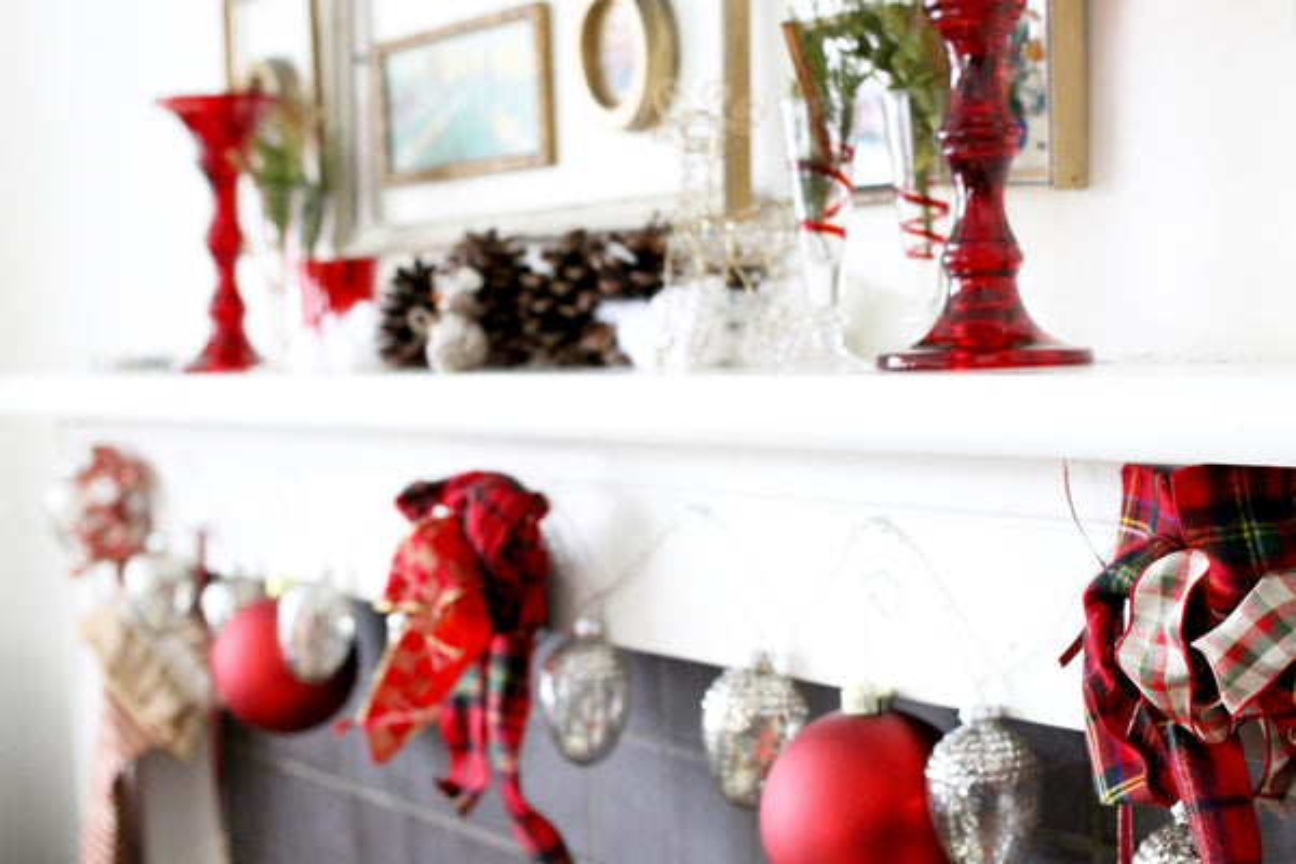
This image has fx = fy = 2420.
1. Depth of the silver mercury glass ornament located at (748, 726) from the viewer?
1.38 m
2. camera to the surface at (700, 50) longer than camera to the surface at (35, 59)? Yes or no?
no
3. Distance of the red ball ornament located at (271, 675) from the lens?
1.67 m
